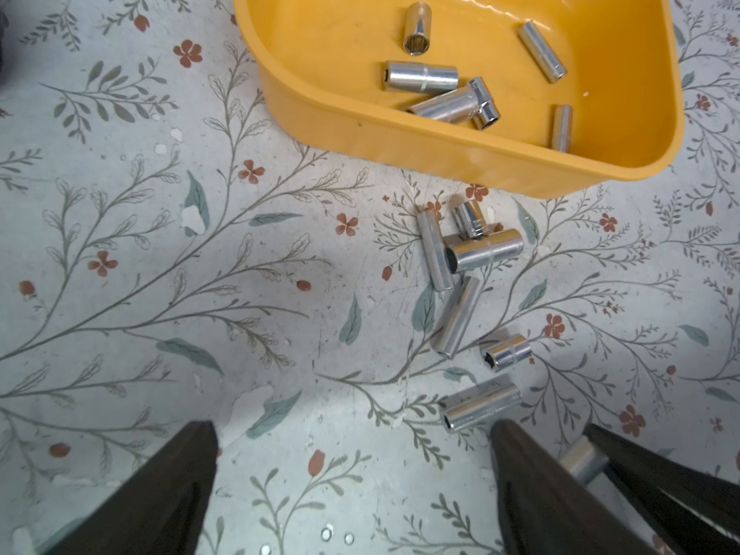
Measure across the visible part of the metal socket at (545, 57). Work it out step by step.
Physical span ≈ 4.6 cm
Endpoints: (523, 25), (560, 78)
Apparent span = √((560 − 523)² + (78 − 25)²) = 65 px
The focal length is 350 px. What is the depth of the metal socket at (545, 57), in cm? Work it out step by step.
Distance from the camera = focal length × physical span ÷ apparent span = 350 × 4.6 ÷ 65 = 24.8 cm
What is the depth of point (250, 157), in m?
0.202
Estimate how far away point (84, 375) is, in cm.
16.3
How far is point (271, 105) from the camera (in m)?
0.184
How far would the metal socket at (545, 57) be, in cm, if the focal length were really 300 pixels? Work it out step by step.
Distance from the camera = focal length × physical span ÷ apparent span = 300 × 4.6 ÷ 65 = 21.2 cm
